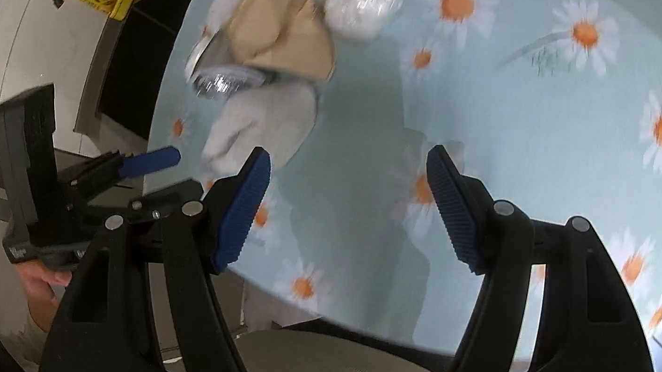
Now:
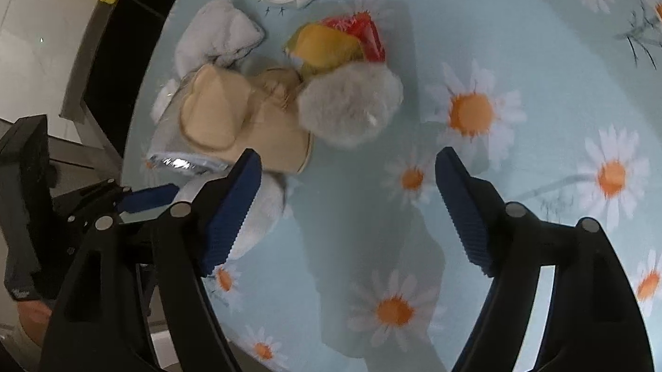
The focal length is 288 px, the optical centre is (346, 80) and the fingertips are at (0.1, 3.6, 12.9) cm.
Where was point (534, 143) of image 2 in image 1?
[511, 17]
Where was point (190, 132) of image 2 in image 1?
[240, 36]
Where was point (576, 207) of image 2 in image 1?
[561, 58]
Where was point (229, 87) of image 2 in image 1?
out of view
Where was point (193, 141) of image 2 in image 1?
[241, 46]
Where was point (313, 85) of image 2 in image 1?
out of view
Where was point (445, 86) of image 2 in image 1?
out of view
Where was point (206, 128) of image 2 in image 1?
[255, 30]
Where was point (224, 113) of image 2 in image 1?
[269, 15]
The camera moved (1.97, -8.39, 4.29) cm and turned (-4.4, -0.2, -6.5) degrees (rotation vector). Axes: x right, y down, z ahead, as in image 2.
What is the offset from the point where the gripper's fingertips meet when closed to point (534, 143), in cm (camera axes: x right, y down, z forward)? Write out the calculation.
Match in image 1: (511, 17)
Lens distortion: too large to triangulate
Depth ≈ 13.8 cm
Right of the camera ≈ 10.9 cm
Down from the camera ≈ 3.6 cm
From the fingertips = (right, down, depth) - fingertips = (10.9, 3.6, 13.8) - (0.1, 3.6, 12.9) = (10.8, 0.0, 0.9) cm
Is that point where the fingertips would close? no
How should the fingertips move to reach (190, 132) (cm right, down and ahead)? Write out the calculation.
Match in image 1: (240, 36)
Lens distortion: too large to triangulate
Depth ≈ 15.0 cm
Right of the camera ≈ -9.2 cm
Down from the camera ≈ 3.0 cm
From the fingertips = (right, down, depth) - fingertips = (-9.2, 3.0, 15.0) - (0.1, 3.6, 12.9) = (-9.3, -0.6, 2.1) cm
Is that point where the fingertips would close? no
